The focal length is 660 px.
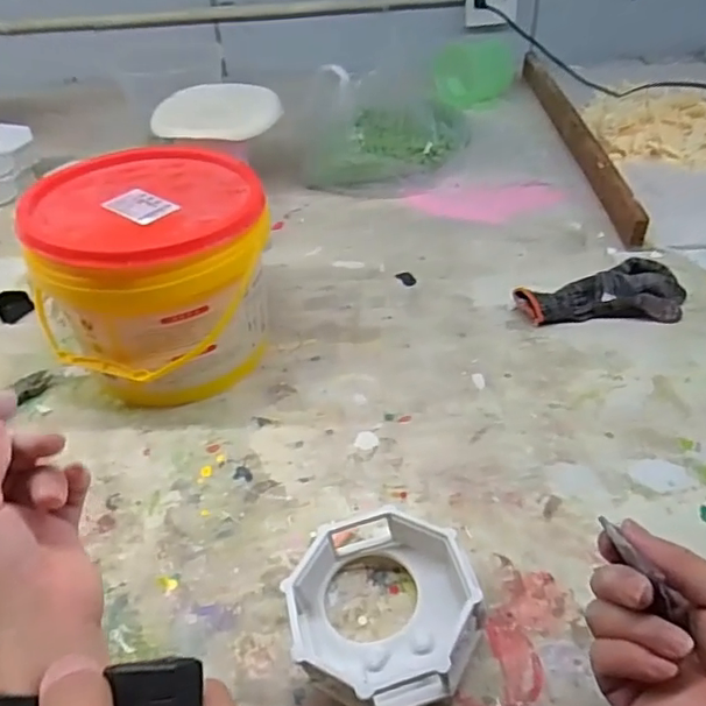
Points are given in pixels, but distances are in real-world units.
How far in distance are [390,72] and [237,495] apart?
969 mm

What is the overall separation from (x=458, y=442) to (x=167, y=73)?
0.669m

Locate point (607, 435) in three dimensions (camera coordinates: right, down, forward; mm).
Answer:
(212, 69, 551)

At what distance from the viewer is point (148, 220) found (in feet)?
1.790

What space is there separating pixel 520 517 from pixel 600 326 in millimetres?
253

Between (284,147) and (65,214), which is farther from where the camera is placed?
(284,147)

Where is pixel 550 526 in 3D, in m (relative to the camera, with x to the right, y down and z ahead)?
(0.146, 0.128, 0.489)

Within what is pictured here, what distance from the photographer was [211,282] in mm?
518

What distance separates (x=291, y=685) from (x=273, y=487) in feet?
0.510

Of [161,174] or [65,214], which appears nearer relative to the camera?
[65,214]

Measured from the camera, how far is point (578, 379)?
0.607 m

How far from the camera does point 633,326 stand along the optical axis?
2.173 ft

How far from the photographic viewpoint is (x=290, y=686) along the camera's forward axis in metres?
0.407

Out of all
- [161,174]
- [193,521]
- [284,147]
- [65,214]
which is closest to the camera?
[193,521]

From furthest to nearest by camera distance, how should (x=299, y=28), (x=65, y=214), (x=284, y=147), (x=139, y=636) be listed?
(x=299, y=28) → (x=284, y=147) → (x=65, y=214) → (x=139, y=636)

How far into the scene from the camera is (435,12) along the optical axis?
1.178 meters

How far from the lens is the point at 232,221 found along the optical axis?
525 millimetres

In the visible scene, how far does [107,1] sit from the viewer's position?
1.225 m

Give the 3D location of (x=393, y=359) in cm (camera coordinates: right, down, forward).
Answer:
(3.9, 0.6, 64.5)

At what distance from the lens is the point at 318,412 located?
1.934 ft

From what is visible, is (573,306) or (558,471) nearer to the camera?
(558,471)

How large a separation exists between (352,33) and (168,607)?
3.563 feet

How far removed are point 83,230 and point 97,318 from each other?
72 millimetres
